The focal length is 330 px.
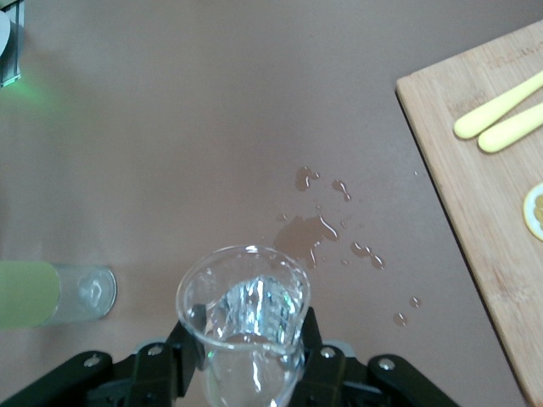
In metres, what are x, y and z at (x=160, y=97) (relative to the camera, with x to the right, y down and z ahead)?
(-0.166, -0.158, 0.481)

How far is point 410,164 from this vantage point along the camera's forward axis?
0.345 meters

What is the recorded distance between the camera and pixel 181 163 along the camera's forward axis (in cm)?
44.3

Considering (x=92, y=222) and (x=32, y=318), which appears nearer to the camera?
(x=32, y=318)

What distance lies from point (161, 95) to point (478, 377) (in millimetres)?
507

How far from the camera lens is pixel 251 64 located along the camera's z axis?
43.9cm

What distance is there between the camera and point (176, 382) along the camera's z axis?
11.9 cm

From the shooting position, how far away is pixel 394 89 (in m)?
0.367

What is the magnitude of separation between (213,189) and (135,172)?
133 mm

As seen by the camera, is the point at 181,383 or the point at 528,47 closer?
the point at 181,383

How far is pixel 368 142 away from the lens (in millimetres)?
364

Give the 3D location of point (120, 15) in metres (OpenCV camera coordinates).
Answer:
(-0.261, -0.322, 0.552)

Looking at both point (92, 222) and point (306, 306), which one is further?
point (92, 222)

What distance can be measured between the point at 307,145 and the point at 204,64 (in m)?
0.206

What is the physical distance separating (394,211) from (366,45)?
0.204 meters

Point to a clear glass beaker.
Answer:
(243, 319)

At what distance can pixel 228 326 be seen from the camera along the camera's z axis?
14.1 cm

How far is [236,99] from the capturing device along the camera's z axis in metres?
0.436
